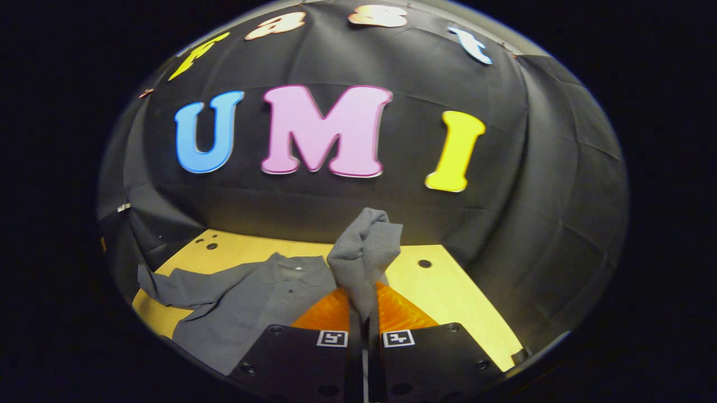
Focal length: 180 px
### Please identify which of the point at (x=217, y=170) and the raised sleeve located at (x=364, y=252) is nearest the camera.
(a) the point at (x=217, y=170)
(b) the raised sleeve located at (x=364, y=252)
(b)

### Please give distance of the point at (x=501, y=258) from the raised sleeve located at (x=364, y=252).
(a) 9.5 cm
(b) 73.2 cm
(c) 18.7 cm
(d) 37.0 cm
(b)

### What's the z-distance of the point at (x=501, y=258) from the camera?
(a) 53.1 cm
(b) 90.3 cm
(a)

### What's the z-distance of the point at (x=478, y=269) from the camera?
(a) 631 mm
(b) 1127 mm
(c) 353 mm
(a)

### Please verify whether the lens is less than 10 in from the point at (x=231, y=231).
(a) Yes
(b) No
(b)

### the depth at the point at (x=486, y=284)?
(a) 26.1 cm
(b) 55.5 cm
(b)

